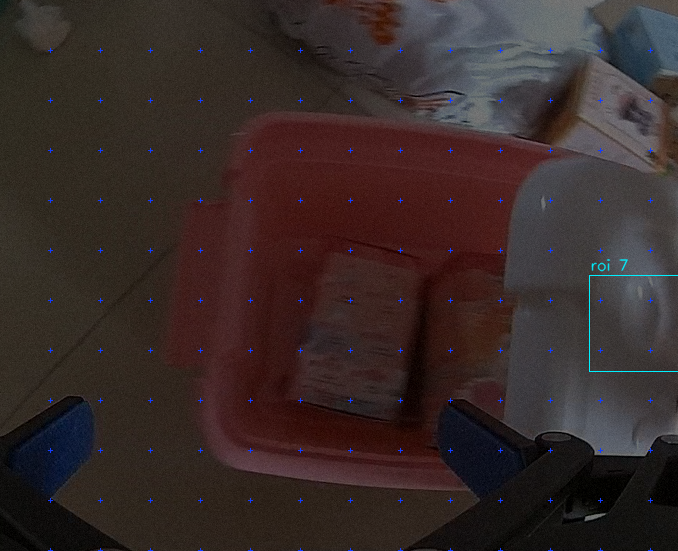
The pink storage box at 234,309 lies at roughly 26.7 centimeters from the camera.
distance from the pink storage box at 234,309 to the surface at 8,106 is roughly 35.7 centimeters
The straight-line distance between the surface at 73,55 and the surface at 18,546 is 51.6 centimeters.
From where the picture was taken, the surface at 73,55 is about 45.5 centimeters away.
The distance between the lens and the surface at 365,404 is 33.5 centimeters.
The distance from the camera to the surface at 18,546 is 5.7 centimeters.
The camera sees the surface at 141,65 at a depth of 46.0 centimeters.
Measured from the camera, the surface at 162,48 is 46.7 centimeters away.
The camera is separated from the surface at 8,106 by 43.5 centimeters.
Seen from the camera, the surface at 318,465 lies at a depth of 24.6 centimeters.
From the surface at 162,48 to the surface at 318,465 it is 40.7 centimeters.
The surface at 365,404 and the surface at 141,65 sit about 36.3 centimeters from each other.
